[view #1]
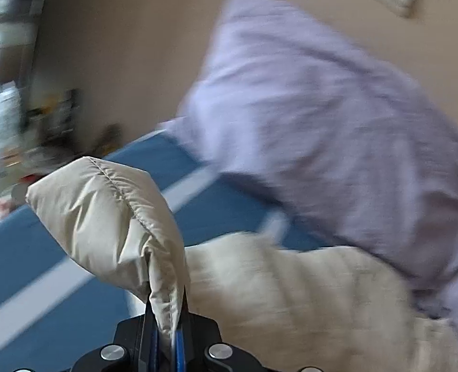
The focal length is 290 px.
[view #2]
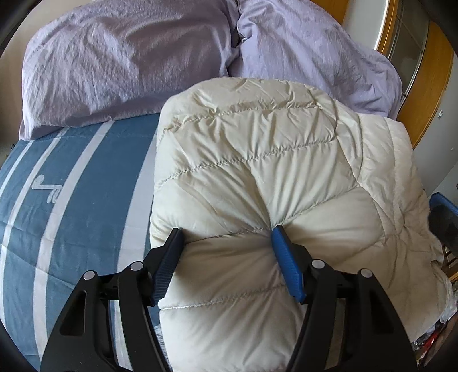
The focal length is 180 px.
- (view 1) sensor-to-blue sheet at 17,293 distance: 18.0 cm
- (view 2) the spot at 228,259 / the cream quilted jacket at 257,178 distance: 5.5 cm
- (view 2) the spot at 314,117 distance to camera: 13.2 cm
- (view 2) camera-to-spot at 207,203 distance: 10.5 cm
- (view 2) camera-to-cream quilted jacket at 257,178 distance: 11.6 cm
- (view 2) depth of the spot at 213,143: 11.8 cm
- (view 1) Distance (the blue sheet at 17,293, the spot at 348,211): 44.0 cm
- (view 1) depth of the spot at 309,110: 41.7 cm
